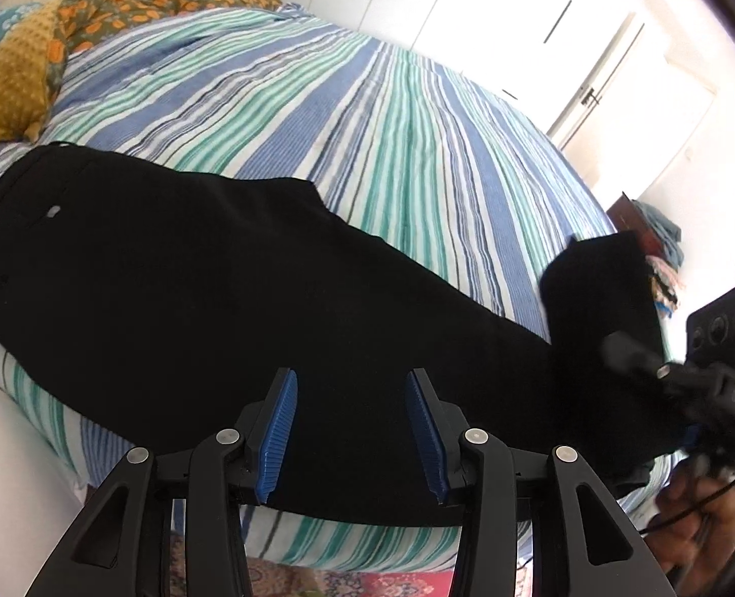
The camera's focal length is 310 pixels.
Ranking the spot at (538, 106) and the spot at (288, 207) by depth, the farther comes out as the spot at (538, 106).
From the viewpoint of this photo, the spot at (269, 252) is 21.3 centimeters away.
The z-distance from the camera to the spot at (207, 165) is 26.3 centimeters.
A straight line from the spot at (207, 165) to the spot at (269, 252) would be 14.4 centimeters long.
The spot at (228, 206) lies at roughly 22.1 centimeters from the camera.
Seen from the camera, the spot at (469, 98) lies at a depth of 92.5 centimeters.
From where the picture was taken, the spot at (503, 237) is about 40.4 centimeters away.
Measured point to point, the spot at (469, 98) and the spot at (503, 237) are 84.3 centimeters apart.
